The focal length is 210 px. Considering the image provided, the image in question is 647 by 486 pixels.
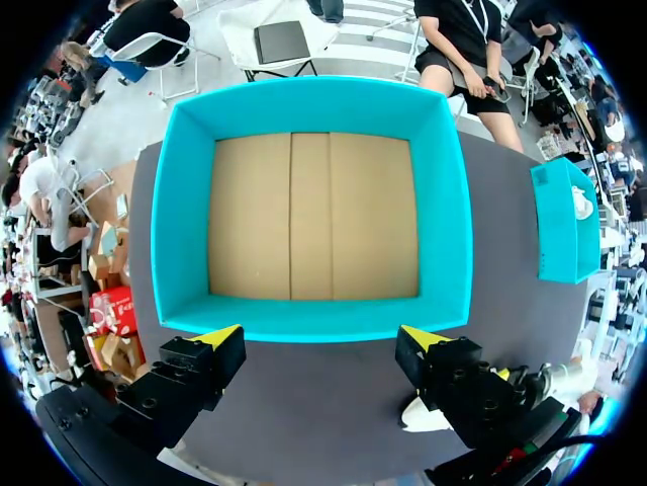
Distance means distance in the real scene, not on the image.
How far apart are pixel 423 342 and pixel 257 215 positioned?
0.998ft

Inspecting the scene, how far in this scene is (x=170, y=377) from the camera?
5.2cm

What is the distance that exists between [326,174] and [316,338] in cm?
24.6

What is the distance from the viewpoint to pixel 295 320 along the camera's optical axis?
9.66 inches

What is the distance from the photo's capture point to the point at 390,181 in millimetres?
333

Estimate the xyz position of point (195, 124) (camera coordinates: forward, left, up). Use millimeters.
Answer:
(253, 199, 195)

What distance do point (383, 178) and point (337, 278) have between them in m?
0.181

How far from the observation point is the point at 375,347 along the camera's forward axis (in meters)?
0.338

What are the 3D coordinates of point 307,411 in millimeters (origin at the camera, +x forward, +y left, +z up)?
(336, 28, -327)

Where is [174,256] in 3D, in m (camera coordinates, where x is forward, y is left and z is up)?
(0.236, 0.196, -0.012)

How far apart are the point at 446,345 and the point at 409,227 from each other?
0.286 metres

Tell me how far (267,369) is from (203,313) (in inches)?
6.74

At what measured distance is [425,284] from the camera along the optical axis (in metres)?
0.311

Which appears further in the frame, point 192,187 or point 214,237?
point 214,237

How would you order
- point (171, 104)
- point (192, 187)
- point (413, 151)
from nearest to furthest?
point (192, 187) < point (413, 151) < point (171, 104)

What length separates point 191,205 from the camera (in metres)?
0.277

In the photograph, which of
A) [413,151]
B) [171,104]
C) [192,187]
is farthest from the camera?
[171,104]

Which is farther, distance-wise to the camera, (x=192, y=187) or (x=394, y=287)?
(x=394, y=287)

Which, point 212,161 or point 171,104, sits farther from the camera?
point 171,104

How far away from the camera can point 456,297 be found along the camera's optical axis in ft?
0.719

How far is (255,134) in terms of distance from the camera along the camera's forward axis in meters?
0.325

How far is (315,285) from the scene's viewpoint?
13.03 inches

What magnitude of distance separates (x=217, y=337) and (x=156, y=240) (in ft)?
0.625
